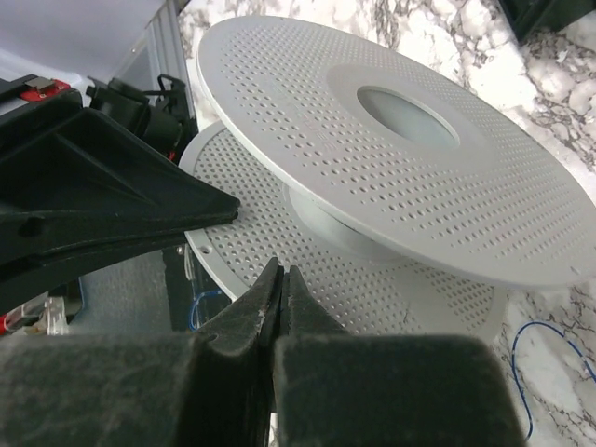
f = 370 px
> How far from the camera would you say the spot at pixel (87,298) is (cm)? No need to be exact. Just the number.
70
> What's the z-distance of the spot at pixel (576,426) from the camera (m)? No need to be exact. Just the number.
0.24
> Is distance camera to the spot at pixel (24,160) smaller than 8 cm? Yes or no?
no
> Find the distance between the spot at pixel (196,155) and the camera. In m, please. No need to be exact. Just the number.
0.20
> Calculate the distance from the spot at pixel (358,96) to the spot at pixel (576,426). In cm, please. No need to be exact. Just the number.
26
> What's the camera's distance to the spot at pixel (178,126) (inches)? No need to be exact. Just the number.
22
